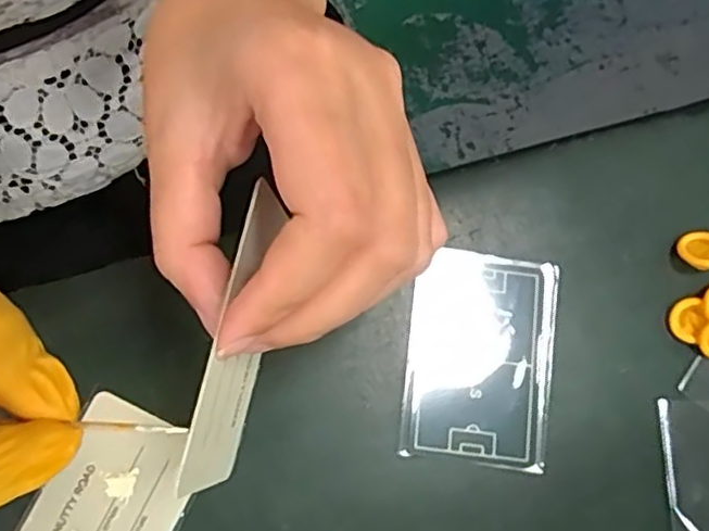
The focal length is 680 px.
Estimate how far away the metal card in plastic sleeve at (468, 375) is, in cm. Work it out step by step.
Opposite edges: (491, 254), (473, 461)
Physical span ≈ 8.8 cm
Apparent span = √((491 - 473)² + (461 - 254)²) = 208 px
Distance from the camera = focal length × physical span / apparent span = 680 × 8.8 / 208 = 28.8 cm
